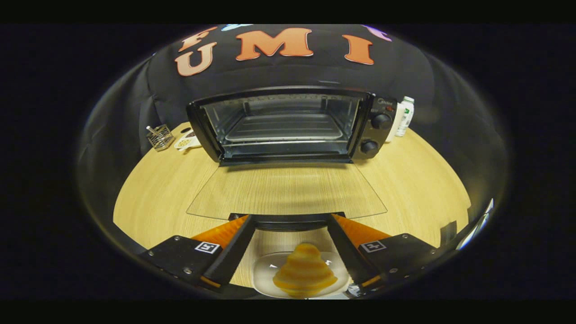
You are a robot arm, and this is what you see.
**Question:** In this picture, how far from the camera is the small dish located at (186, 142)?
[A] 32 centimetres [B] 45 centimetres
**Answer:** B

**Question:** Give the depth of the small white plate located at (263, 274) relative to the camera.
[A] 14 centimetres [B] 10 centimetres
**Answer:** A

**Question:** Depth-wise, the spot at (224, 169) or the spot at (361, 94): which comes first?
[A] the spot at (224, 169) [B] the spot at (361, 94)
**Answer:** B

